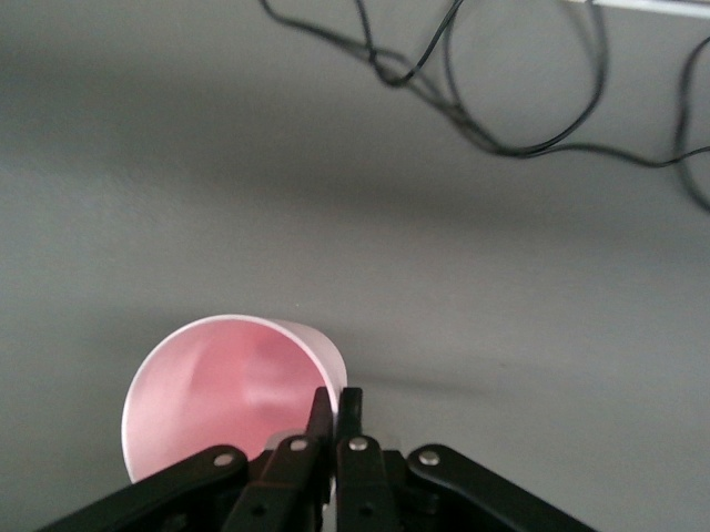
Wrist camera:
Tell me the distance from the camera to point (449, 372). Measure in centimetres. No need to be exact. Digits only.
Answer:
34
Does point (171, 167) appear closer to the camera than point (222, 412) in this picture? True or false?
Answer:
False
Point (448, 436): less than 20cm from camera? True or false?
Answer:
False
What's the straight distance from point (222, 412) over to point (449, 372)? Measure in centimetres. No need to be exact. Digits only.
Answer:
20
Is point (123, 39) nearer than 20cm to the camera or not? True or false?
Answer:
False
So how far away from us is point (226, 149) in this picture? Measure in centimetres. No need to be exact. Digits only.
Answer:
34
